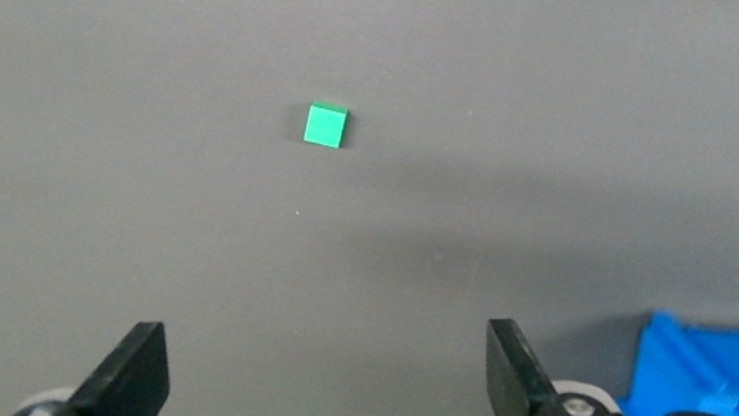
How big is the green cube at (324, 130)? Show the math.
Real size ≈ 4.1 cm
Opposite edges: (321, 145), (330, 104)
Size in pixels = √((330 - 321)² + (145 - 104)²) = 42 px
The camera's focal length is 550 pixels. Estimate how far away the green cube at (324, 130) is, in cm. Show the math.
Depth = focal length · real size / size in pixels = 550 · 4.1 / 42 = 53.7 cm
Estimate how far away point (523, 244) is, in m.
0.598
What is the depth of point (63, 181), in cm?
60.3
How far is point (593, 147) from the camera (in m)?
0.571
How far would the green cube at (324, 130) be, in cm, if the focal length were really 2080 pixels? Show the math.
Depth = focal length · real size / size in pixels = 2080 · 4.1 / 42 = 203.0 cm
